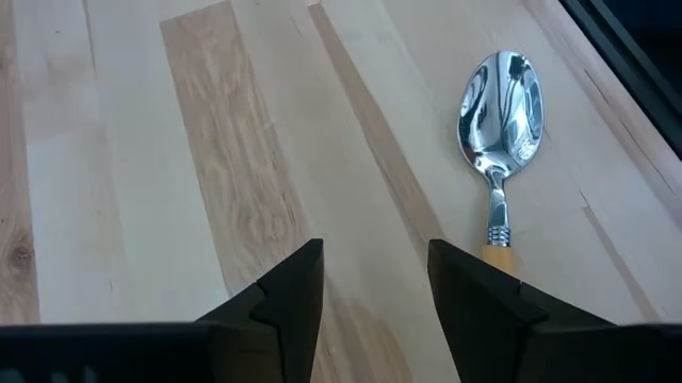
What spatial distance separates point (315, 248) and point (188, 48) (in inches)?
6.59

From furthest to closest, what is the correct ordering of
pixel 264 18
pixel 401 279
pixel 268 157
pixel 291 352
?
pixel 264 18 > pixel 268 157 > pixel 401 279 > pixel 291 352

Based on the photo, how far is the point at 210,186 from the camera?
0.17 m

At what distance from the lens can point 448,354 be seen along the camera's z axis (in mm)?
147

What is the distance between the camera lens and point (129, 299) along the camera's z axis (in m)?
0.16

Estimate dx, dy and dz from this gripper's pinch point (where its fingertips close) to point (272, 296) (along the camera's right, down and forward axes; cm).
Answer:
(-2.4, 0.1, -4.1)

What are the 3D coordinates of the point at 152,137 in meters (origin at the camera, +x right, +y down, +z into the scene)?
(-0.104, -0.031, 0.185)

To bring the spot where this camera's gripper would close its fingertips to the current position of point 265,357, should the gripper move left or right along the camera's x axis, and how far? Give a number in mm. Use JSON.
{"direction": "left", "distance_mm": 22}

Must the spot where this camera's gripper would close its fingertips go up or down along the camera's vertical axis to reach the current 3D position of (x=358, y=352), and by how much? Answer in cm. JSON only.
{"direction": "down", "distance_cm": 5.0}

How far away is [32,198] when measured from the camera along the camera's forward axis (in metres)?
0.18

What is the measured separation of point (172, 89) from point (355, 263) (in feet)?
0.46

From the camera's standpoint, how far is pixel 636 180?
0.16 meters

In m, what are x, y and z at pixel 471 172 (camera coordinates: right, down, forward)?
(0.063, -0.011, 0.170)

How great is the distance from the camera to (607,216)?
16.0 cm

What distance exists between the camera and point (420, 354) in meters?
0.15

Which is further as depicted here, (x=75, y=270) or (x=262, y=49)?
(x=262, y=49)

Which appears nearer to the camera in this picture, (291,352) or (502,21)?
(291,352)

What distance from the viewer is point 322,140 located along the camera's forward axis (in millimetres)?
179

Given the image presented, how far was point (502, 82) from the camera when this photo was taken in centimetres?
15.6

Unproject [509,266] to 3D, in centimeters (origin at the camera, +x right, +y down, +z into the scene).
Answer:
(7.2, 3.1, 15.0)

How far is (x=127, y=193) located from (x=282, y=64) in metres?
0.11

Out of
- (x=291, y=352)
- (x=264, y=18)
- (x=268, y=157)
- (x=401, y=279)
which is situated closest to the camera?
(x=291, y=352)

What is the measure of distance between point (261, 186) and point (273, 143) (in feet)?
0.08

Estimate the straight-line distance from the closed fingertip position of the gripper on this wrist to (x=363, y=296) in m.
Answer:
0.05

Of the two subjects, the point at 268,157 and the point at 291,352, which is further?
the point at 268,157

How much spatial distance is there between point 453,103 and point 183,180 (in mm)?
146

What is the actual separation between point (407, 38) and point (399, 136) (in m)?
0.06
